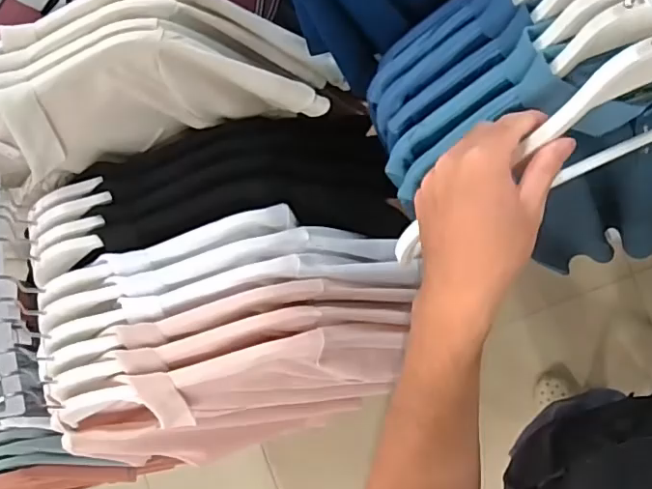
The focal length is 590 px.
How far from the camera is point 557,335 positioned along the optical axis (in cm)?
140.2

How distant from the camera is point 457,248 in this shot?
1.148 ft

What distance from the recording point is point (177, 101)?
57.1cm

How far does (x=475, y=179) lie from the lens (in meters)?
0.349

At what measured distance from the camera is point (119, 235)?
573mm

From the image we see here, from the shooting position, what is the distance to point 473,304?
0.343m

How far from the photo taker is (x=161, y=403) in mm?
547

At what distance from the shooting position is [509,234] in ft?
1.109

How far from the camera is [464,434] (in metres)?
0.364
